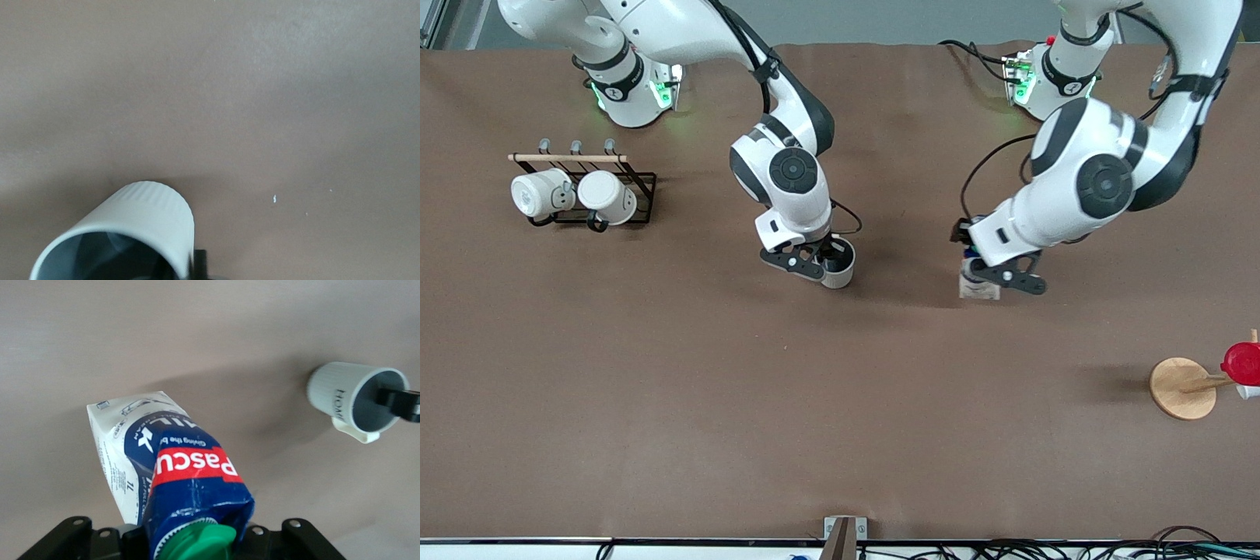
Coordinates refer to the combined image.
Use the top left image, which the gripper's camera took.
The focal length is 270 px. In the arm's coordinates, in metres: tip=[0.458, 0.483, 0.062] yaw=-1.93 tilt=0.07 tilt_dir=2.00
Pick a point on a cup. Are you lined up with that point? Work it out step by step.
Cup: at (139, 227)
Going straight down, the gripper lands at: (183, 264)
Gap right in the image ≈ -0.017 m
Gap up in the image ≈ 0.035 m
Image right, in the arm's axes = (cos(yaw), sin(yaw)) = (cos(-1.93), sin(-1.93)) = (-0.352, -0.936)
Image up, in the arm's axes = (-sin(yaw), cos(yaw)) = (0.936, -0.352)
Move = gap right * image right + gap up * image up = -0.017 * (-0.352, -0.936) + 0.035 * (0.936, -0.352) = (0.039, 0.004) m
Target = tip + move = (0.458, 0.483) + (0.039, 0.004) = (0.497, 0.487) m
Length of the move = sqrt(0.039^2 + 0.004^2) = 0.039 m
Lined up (within 0.02 m)? 0.039 >= 0.02, so no
